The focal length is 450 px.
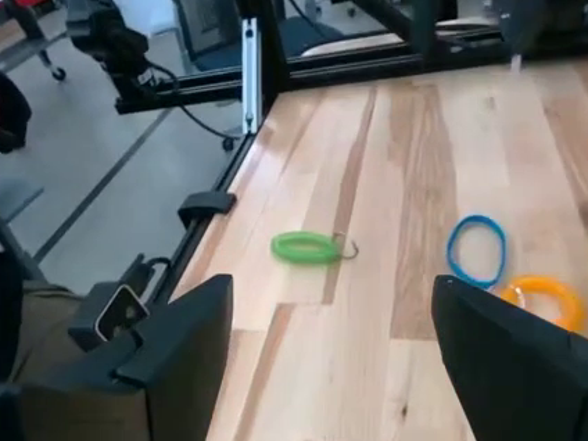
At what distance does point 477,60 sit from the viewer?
0.56m

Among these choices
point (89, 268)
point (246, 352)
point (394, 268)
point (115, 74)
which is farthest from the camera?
point (89, 268)

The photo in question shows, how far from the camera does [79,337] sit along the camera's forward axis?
1.010ft

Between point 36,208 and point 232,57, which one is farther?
point 36,208

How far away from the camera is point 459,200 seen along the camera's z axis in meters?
0.39

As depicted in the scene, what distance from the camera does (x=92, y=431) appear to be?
0.05 meters

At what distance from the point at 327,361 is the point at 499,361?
0.23m

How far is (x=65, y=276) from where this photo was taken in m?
1.85

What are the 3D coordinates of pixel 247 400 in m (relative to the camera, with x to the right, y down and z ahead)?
(-0.030, 0.116, 0.292)

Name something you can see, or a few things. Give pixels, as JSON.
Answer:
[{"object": "blue ring", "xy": [477, 250]}]

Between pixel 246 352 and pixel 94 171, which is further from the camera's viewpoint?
pixel 94 171

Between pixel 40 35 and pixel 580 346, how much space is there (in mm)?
4370

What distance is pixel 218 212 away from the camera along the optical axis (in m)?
0.46

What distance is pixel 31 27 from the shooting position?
3526mm

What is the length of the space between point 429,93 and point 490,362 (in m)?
0.51

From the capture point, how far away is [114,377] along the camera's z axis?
0.06m

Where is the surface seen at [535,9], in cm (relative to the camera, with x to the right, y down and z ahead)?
(11.6, -10.1, 21.4)

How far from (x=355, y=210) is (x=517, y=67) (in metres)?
0.30
